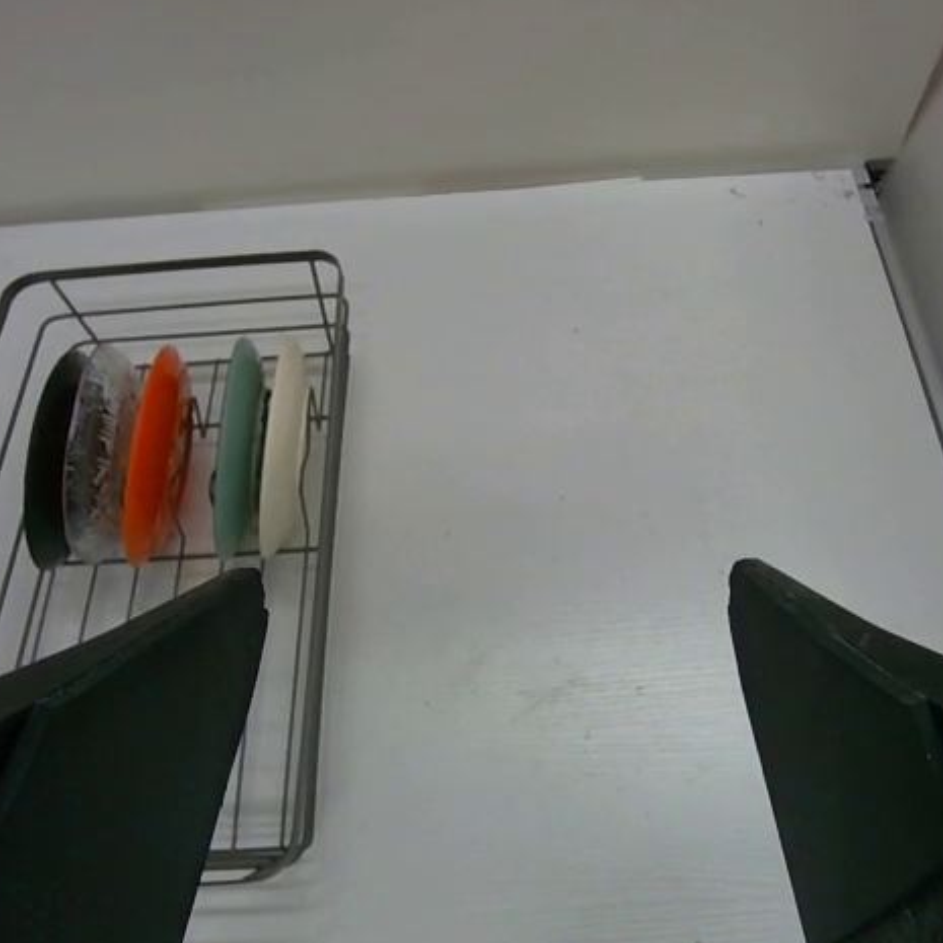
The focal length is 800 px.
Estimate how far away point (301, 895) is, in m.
0.476
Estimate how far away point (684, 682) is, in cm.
52.3
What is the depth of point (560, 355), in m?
0.651
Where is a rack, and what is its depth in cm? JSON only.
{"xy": [13, 613], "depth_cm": 57.3}
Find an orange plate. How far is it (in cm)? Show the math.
Position in the image: (161, 439)
Edges: (141, 562), (176, 352)
Apparent size = √((176 - 141)² + (562 - 352)²) = 213 px
Actual size ≈ 13.5 cm
Distance = focal length · actual size / apparent size = 800 · 13.5 / 213 = 50.7 cm
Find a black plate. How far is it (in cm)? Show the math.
Position in the image: (43, 471)
Edges: (41, 568), (61, 358)
Apparent size = √((61 - 41)² + (568 - 358)²) = 211 px
Actual size ≈ 13.4 cm
Distance = focal length · actual size / apparent size = 800 · 13.4 / 211 = 50.8 cm
